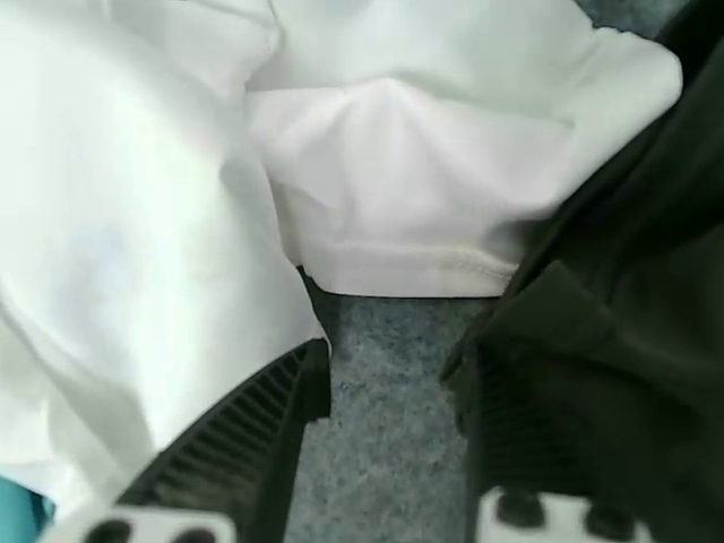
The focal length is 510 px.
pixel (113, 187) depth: 105 millimeters
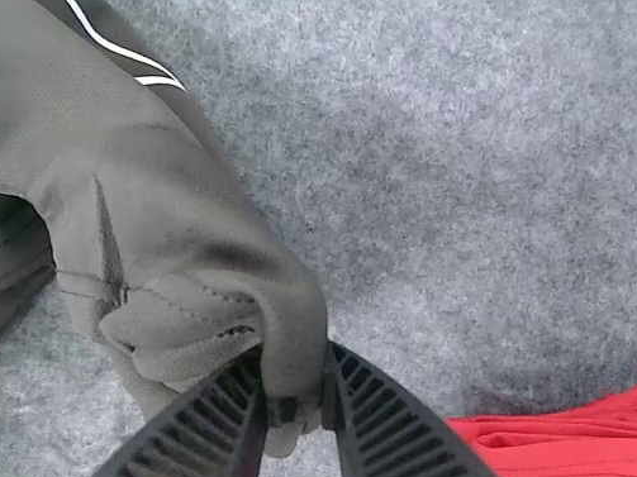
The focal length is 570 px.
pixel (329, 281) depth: 249 millimeters
